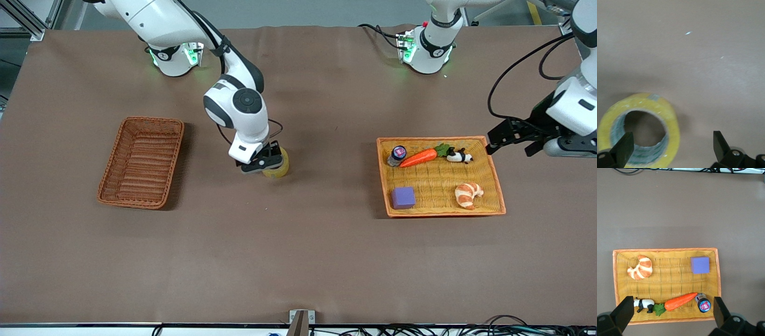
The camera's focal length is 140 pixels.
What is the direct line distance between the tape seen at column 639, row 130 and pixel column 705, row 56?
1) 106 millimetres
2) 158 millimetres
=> 2) 158 millimetres
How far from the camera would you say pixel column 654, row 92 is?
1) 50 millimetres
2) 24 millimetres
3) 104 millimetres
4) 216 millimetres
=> 4) 216 millimetres
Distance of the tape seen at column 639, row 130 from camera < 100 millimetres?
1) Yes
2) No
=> 2) No
